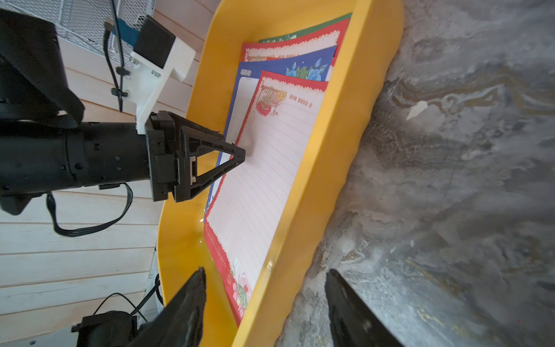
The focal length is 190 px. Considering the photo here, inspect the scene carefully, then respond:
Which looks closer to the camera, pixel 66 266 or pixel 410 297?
pixel 410 297

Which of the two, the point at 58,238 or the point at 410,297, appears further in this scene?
the point at 58,238

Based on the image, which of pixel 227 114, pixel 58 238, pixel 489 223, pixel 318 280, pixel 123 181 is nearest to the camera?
pixel 489 223

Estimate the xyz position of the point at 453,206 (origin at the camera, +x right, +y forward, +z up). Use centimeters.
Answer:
(10.2, 10.5, -1.8)

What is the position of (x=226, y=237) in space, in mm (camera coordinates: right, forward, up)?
(-56, 267, -86)

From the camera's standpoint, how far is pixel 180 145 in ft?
0.611

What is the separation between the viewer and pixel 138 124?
17.2 centimetres

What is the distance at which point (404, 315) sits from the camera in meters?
0.114

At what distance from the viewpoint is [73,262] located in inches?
19.12

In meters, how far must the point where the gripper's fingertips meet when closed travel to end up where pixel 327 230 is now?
0.082

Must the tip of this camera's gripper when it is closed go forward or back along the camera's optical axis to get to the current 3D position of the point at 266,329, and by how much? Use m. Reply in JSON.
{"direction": "forward", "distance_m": 0.041}

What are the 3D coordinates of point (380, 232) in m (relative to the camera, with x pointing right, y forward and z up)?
(0.077, 0.131, -0.039)

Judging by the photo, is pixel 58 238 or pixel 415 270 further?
pixel 58 238

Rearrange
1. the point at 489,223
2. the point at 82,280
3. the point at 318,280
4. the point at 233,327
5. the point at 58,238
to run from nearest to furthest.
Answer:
the point at 489,223
the point at 318,280
the point at 233,327
the point at 58,238
the point at 82,280

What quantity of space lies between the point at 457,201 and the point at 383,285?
0.063m

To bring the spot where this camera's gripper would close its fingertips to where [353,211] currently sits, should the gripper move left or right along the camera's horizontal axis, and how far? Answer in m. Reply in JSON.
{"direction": "right", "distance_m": 0.065}

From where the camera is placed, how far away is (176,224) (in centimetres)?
31.9

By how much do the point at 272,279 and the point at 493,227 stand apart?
0.370ft

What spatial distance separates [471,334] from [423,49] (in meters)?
0.152

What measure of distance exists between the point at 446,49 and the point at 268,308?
18.5 centimetres

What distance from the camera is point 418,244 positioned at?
0.114 m

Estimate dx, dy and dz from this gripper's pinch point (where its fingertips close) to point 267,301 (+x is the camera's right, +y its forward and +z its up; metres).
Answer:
(0.000, 0.023, -0.023)

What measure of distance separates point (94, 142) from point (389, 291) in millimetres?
241

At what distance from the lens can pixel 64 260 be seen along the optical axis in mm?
474

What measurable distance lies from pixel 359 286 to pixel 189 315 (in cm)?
11.4

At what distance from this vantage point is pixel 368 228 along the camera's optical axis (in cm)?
13.7

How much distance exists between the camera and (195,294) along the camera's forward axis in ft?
0.267
